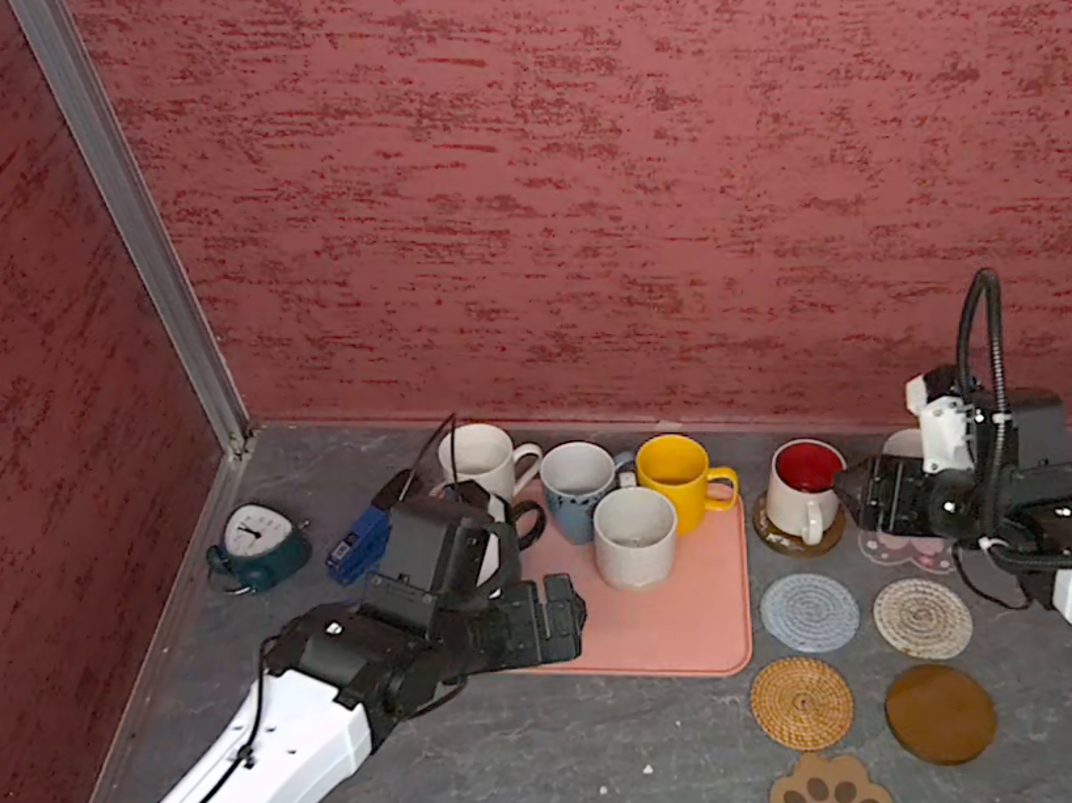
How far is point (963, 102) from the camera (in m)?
0.920
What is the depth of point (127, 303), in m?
1.042
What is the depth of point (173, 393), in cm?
114.7
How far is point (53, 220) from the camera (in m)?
0.904
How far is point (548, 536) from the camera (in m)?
1.114
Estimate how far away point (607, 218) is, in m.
1.024
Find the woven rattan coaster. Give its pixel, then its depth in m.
(801, 704), 0.984 m
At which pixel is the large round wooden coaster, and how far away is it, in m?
(940, 714), 0.978 m
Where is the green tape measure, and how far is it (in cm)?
(261, 546), 106.3 cm
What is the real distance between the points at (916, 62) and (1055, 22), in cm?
12.4
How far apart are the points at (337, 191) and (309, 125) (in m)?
0.077
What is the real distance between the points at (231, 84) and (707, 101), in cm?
46.3
